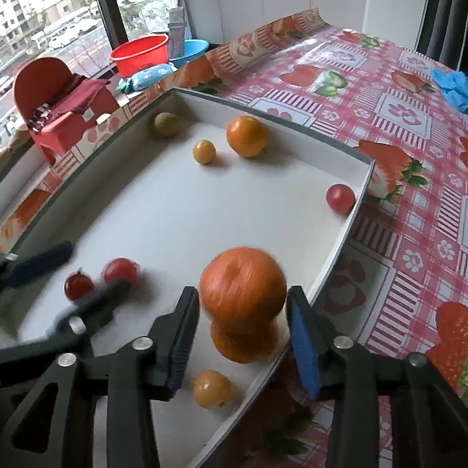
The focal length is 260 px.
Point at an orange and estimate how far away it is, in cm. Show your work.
Pixel: (246, 134)
Edges: (234, 150), (259, 121)
Span in pixels = √((259 - 234)² + (150 - 121)²) = 38 px
Actual span ≈ 3.2 cm
Distance from the camera = focal length × actual span / span in pixels = 260 × 3.2 / 38 = 21.9 cm
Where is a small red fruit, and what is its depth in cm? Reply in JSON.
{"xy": [79, 284], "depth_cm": 15.0}
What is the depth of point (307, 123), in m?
0.250
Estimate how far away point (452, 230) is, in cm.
17.7
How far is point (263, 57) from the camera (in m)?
0.331
